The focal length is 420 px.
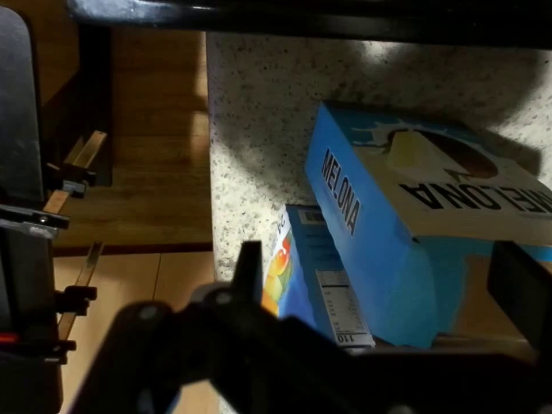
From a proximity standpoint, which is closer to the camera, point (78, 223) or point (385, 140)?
point (385, 140)

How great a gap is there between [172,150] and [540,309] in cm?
129.4

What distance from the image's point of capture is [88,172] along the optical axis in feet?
1.833

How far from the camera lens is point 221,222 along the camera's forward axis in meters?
0.425

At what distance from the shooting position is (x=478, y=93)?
0.378m

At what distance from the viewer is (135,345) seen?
0.095m

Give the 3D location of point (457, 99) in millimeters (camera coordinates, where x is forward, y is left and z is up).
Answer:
(379, -166, 98)

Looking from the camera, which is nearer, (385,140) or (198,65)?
(385,140)

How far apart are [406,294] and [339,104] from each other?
0.207 m

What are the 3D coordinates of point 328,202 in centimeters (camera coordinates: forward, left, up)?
(30.9, -3.9, 0.3)

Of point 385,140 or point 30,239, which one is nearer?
point 385,140

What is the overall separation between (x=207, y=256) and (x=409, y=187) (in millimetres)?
1206

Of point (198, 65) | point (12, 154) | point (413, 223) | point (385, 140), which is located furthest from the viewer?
point (198, 65)

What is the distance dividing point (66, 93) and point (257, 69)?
715 millimetres

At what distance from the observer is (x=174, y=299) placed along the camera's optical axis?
122.5 centimetres

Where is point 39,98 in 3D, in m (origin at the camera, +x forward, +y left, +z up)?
(0.434, 0.236, 0.109)

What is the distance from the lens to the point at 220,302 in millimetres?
113

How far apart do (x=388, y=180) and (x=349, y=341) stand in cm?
10.6

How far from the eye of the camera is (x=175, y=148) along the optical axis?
133.5 centimetres

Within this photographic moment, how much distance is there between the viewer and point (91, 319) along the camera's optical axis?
3.868ft

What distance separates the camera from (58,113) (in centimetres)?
80.3

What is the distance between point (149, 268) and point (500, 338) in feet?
4.212

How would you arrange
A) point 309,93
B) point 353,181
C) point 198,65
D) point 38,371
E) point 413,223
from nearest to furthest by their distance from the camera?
point 413,223, point 353,181, point 309,93, point 38,371, point 198,65
